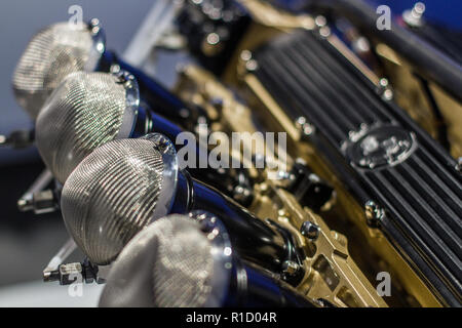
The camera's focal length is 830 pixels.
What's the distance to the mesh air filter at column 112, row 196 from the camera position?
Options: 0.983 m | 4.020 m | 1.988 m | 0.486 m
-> 0.486 m
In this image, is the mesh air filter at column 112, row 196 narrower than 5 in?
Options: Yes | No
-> Yes
